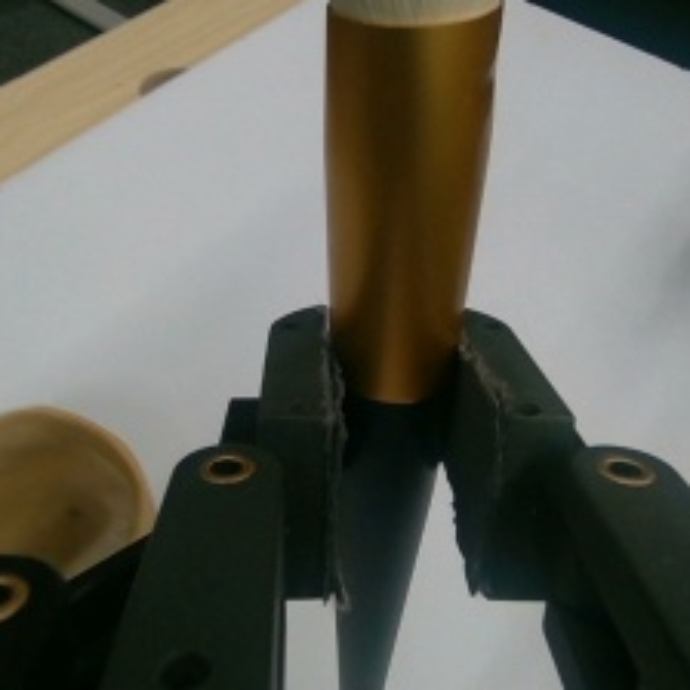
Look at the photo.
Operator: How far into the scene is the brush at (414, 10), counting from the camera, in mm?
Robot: Around 65 millimeters.
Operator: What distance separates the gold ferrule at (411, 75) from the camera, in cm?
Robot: Around 6.8 centimeters.
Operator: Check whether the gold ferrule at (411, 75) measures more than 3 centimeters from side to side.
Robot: No.
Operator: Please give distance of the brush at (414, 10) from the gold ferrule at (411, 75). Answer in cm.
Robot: Around 0.6 centimeters.
